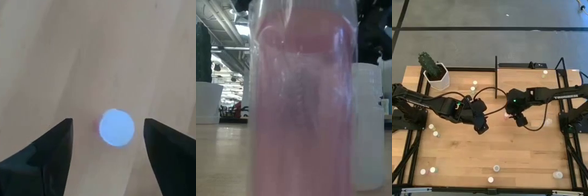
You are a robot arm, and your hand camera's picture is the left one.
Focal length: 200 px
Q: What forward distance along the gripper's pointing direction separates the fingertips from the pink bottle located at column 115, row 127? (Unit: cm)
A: 3.4 centimeters
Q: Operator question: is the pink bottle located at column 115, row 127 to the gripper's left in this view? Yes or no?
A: No
